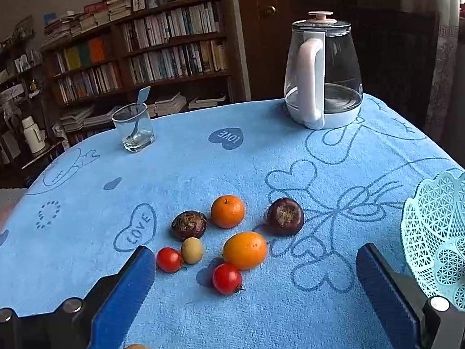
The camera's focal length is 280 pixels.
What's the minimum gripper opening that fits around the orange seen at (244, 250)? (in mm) 44 mm
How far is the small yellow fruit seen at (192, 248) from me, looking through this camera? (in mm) 275 mm
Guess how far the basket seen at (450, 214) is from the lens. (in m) 0.262 m
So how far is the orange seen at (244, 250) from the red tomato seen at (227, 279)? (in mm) 33 mm
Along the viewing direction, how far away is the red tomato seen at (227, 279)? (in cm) 23.8 cm
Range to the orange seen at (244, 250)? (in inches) 10.1 in
